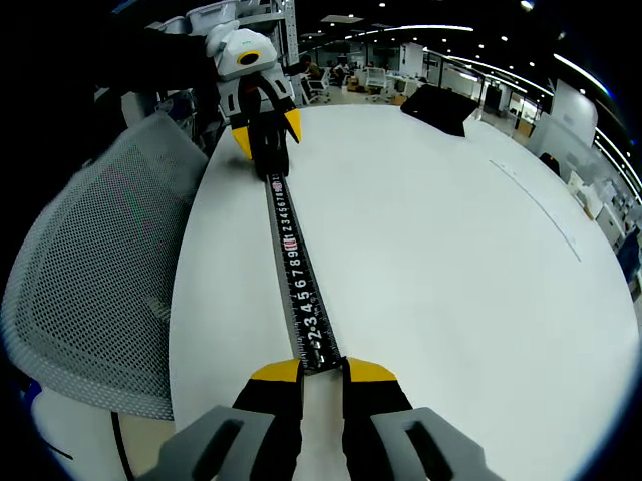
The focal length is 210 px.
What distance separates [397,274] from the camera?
0.166m

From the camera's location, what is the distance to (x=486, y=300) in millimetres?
144

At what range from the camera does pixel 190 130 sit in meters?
0.863

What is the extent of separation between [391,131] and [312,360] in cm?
44.5

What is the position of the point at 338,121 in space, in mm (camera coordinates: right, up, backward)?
(35, 305, -420)

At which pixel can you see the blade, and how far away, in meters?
(298, 272), 0.162 meters

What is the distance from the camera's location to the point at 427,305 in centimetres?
14.7

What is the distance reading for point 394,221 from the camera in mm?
204

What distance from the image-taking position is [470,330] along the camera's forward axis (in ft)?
0.426

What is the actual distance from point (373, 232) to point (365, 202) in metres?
0.046

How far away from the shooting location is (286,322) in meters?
0.143

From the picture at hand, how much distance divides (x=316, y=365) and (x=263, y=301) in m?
0.066

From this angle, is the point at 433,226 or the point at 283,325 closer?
the point at 283,325

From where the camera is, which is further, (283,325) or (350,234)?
(350,234)

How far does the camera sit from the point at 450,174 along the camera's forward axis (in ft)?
0.889

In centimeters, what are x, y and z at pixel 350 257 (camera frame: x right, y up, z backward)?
(2.3, -0.3, -17.8)

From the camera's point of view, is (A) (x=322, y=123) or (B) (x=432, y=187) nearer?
(B) (x=432, y=187)
